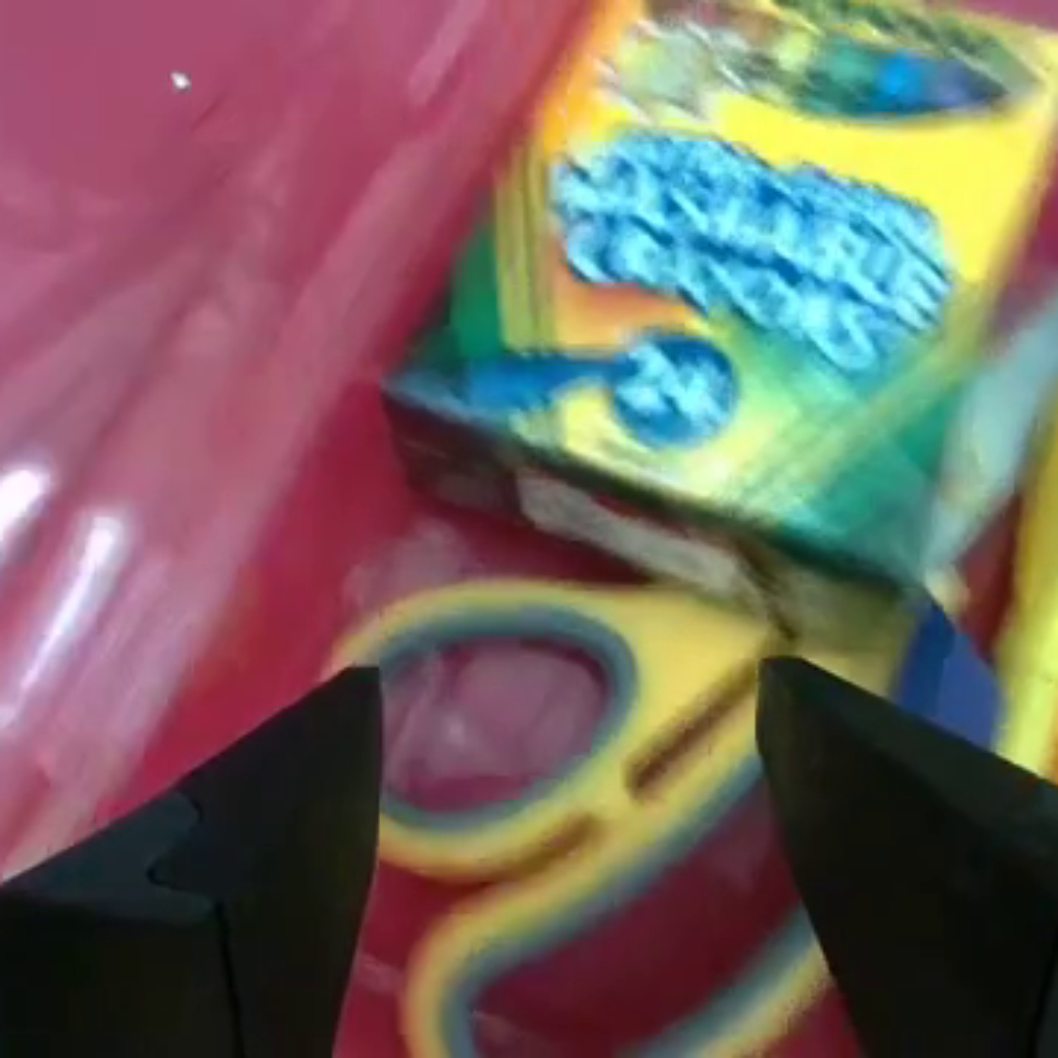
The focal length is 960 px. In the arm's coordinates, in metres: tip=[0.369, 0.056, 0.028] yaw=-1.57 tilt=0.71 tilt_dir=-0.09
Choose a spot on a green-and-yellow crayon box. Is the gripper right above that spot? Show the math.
Green-and-yellow crayon box: at (768, 265)
Spot straight below the gripper: (540, 742)
Error right in the picture: about 0.028 m
Error up in the picture: about 0.058 m
Picture right, in the arm's axes = (cos(yaw), sin(yaw)) = (cos(-1.57), sin(-1.57)) = (0.001, -1.000)
Picture up, in the arm's axes = (-sin(yaw), cos(yaw)) = (1.000, 0.001)
Move = error right * picture right + error up * picture up = 0.028 * (0.001, -1.000) + 0.058 * (1.000, 0.001) = (0.058, -0.028) m
Goal = tip + move = (0.369, 0.056) + (0.058, -0.028) = (0.427, 0.028) m
Length of the move = sqrt(0.058^2 + (-0.028)^2) = 0.064 m
Lined up (within 0.02 m)? 0.064 >= 0.02, so no
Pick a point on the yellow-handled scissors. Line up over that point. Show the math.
Yellow-handled scissors: at (518, 771)
Spot straight below the gripper: (540, 742)
Error right in the picture: about -0.003 m
Error up in the picture: about -0.004 m
Picture right, in the arm's axes = (cos(yaw), sin(yaw)) = (cos(-1.57), sin(-1.57)) = (0.001, -1.000)
Picture up, in the arm's axes = (-sin(yaw), cos(yaw)) = (1.000, 0.001)
Move = error right * picture right + error up * picture up = -0.003 * (0.001, -1.000) + (-0.004) * (1.000, 0.001) = (-0.004, 0.003) m
Goal = tip + move = (0.369, 0.056) + (-0.004, 0.003) = (0.365, 0.059) m
Length of the move = sqrt((-0.004)^2 + 0.003^2) = 0.005 m
Lined up before the move (within 0.02 m)? 0.005 < 0.02, so yes
